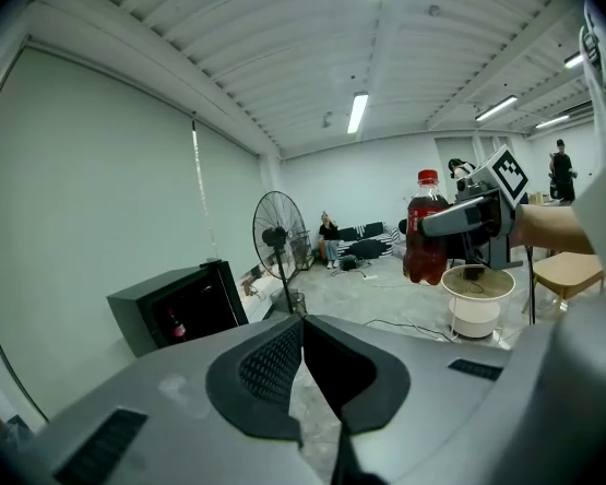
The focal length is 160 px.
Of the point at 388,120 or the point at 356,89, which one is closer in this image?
the point at 356,89

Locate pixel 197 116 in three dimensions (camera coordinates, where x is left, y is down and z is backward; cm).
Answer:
(113.6, -135.9, -130.5)

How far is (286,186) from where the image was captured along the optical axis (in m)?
3.865

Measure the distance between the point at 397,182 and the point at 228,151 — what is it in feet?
11.802

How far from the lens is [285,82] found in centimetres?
148.9

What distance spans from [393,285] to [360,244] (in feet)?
4.394

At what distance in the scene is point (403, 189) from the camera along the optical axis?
346.3 centimetres

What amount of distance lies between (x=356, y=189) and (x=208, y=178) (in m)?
3.154

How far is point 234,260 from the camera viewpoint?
5.978ft

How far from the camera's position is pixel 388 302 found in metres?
1.703

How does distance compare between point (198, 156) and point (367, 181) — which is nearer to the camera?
point (198, 156)

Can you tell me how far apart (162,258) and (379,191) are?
404.5 centimetres

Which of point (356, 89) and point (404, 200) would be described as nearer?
point (356, 89)

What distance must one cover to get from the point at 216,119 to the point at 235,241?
5.037ft

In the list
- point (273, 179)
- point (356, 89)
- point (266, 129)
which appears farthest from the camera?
point (273, 179)

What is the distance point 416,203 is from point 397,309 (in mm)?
1746

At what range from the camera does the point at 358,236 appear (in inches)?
148.77

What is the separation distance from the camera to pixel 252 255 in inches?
89.51

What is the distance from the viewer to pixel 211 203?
1.556m

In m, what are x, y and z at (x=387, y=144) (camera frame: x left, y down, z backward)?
(-2.027, -2.313, -3.344)

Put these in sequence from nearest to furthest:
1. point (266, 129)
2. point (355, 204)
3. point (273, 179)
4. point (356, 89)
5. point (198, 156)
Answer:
point (198, 156) → point (356, 89) → point (266, 129) → point (273, 179) → point (355, 204)

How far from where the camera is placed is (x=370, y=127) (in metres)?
3.047

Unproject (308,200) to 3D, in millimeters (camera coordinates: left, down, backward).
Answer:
(-134, -1006, -3856)
